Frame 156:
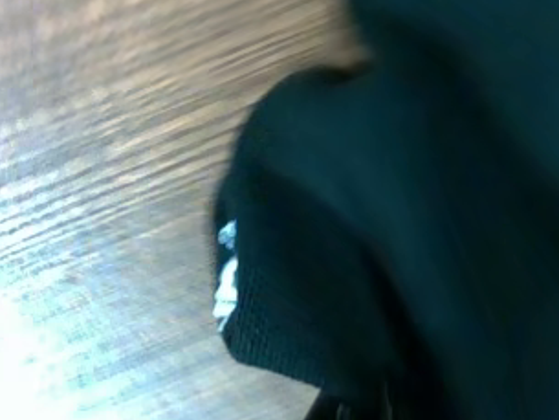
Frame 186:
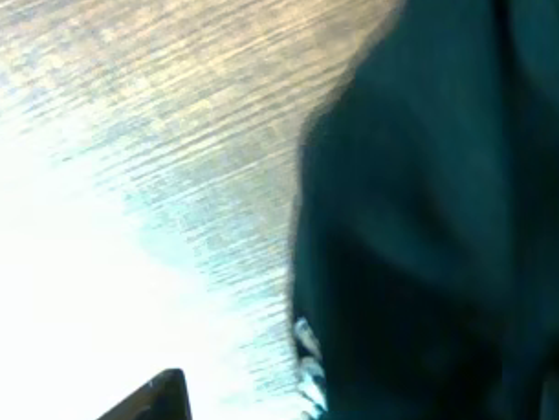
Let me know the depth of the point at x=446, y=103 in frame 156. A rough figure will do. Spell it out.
One hundred ten millimetres.

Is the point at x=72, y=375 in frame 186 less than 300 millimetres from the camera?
Yes.

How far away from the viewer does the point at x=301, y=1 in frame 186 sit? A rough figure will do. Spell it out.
One hundred forty millimetres.

